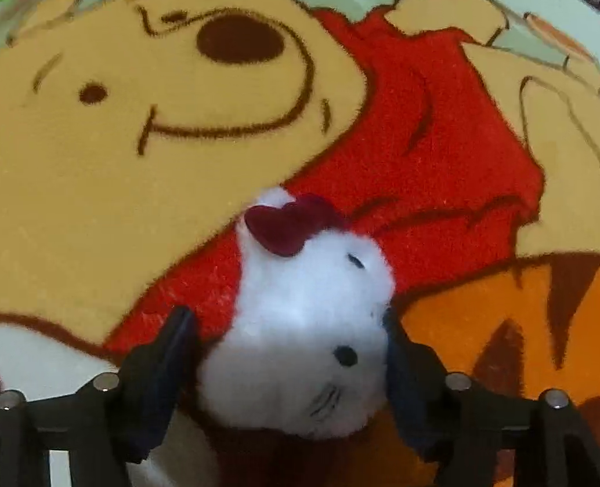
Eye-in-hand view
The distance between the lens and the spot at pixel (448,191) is 6.2 in.
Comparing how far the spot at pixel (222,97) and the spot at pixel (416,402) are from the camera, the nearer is the spot at pixel (416,402).
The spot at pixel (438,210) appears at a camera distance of 5.9 in.
